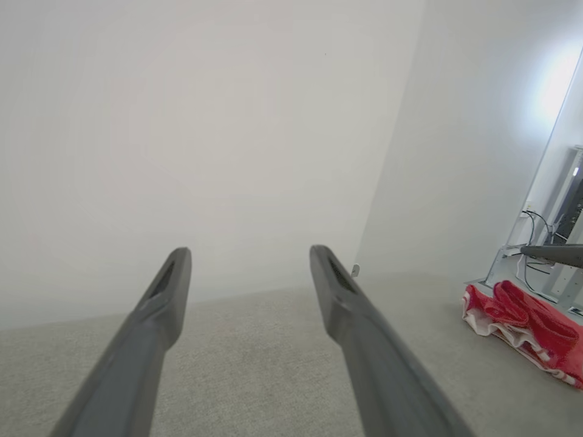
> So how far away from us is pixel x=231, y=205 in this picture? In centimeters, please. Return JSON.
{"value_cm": 50.8}
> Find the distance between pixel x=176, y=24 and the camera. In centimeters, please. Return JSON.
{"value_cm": 34.7}
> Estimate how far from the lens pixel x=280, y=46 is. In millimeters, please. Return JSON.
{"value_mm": 437}
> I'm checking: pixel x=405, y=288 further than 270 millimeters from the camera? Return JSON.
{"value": true}
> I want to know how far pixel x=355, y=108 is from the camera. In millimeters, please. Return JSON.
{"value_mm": 576}
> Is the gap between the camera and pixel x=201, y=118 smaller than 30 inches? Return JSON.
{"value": true}
